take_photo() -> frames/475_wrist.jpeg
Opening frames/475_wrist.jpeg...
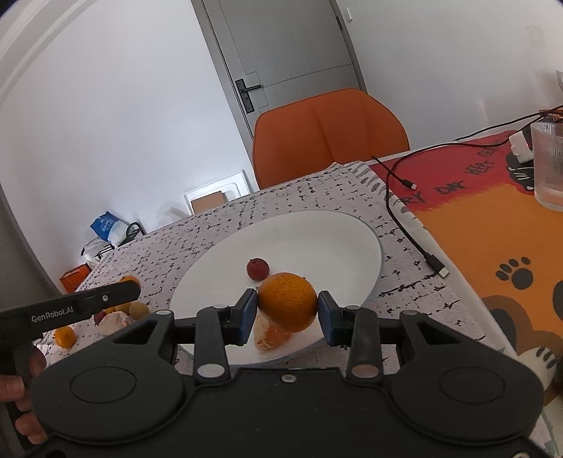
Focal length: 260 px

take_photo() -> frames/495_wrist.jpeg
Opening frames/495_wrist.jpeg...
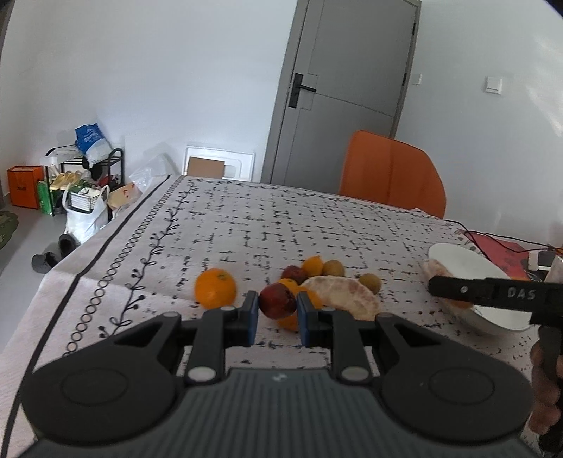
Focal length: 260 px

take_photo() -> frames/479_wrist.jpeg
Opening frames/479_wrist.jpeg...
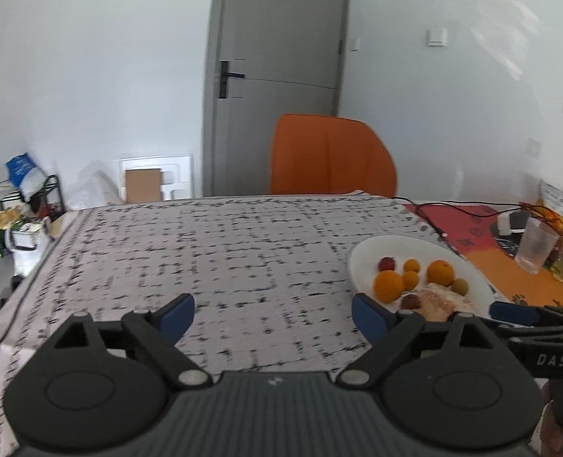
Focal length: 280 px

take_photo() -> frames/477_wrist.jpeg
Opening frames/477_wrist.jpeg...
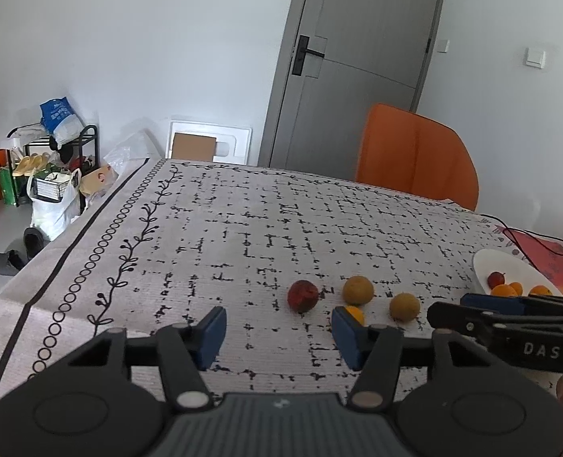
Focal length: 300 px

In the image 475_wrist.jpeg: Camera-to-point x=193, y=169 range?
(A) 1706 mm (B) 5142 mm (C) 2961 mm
(A)
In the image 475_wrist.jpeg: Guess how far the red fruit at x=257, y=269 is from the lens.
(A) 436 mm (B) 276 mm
(B)
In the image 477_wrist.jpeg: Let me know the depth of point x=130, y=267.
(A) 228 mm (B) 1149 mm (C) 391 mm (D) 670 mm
(A)
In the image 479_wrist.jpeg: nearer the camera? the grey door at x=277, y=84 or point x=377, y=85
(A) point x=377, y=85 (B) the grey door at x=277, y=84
(A)
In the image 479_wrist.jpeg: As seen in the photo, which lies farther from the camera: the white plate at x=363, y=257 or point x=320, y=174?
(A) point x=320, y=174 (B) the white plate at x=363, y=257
(A)
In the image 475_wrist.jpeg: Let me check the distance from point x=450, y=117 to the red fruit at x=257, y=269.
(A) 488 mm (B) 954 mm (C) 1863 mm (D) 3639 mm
(B)
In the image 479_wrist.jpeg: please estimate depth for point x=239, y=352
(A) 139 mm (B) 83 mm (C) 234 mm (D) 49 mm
(C)
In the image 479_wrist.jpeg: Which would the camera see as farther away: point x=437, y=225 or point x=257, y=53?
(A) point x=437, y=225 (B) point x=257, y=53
(B)
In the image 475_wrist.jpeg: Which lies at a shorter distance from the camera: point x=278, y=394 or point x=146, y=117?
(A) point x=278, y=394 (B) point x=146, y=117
(A)
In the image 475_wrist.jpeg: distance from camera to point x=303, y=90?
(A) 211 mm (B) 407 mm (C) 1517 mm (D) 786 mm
(C)
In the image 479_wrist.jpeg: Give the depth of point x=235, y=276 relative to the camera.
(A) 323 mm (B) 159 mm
(A)
